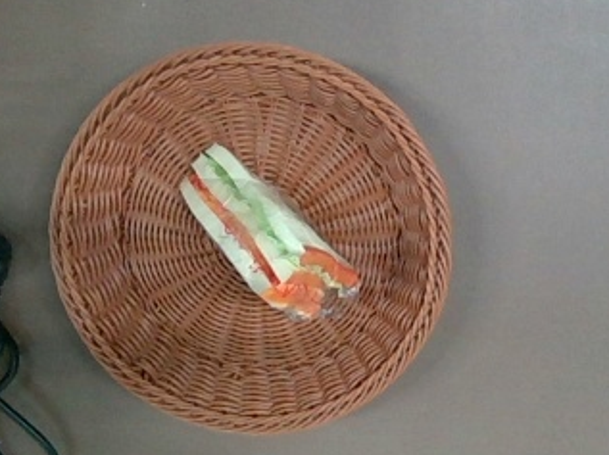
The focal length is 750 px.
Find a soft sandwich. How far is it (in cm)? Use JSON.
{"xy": [267, 231], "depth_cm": 49.8}
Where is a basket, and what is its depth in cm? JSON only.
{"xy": [145, 348], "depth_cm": 58.3}
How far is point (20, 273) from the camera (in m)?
0.600
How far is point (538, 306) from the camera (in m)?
0.614
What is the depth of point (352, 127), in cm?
56.8
